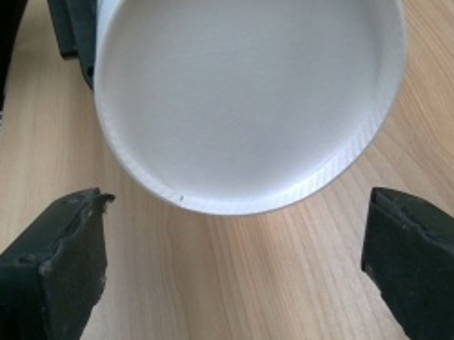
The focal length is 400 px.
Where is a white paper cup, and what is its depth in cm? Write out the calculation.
Pixel: (249, 70)
Opposite edges: (95, 94), (394, 94)
Size in pixels = 394 − 95 = 299 px
Physical size ≈ 7.3 cm
Depth = focal length × physical size ÷ size in pixels = 400 × 7.3 ÷ 299 = 9.8 cm
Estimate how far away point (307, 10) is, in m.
0.089
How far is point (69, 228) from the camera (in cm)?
7.9
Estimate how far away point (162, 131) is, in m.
0.102
